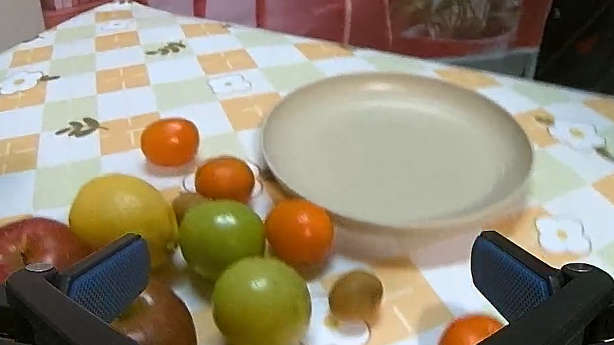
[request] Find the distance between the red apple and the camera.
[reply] approximately 20.7 centimetres
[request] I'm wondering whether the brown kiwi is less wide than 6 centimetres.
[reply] yes
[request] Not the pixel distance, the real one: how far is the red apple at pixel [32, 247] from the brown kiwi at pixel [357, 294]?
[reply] approximately 16.1 centimetres
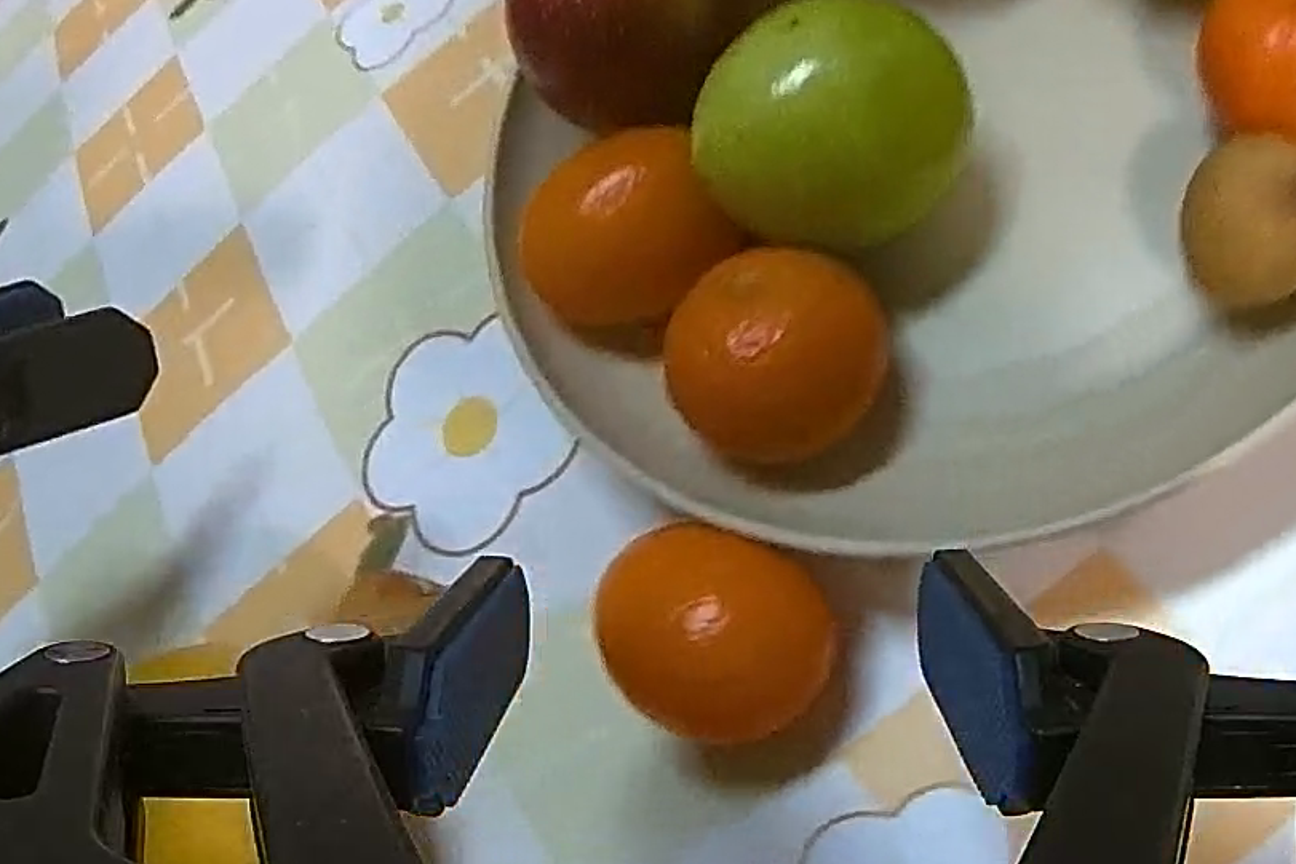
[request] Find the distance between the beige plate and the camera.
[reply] approximately 19.8 centimetres
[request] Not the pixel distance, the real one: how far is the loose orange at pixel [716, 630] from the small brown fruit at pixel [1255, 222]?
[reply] approximately 10.4 centimetres
